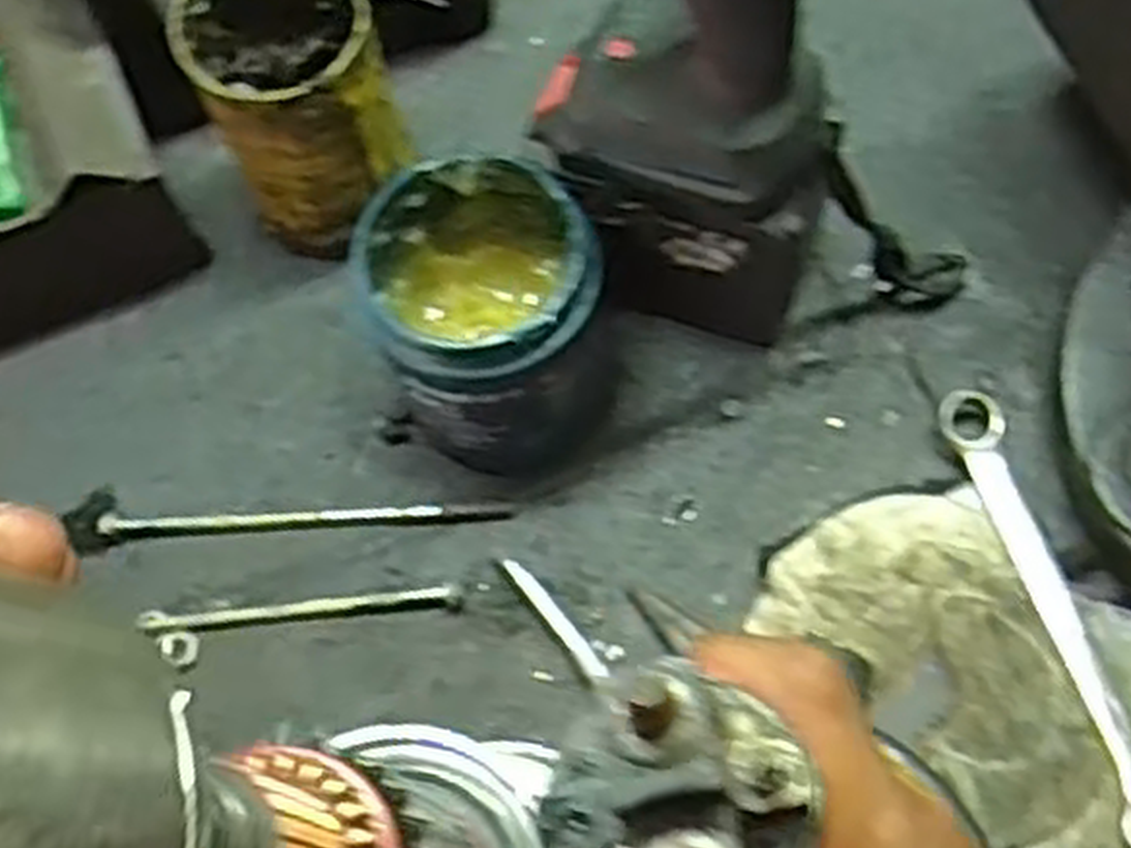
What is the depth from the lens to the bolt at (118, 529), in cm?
55.6
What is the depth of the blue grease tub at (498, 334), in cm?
53.5
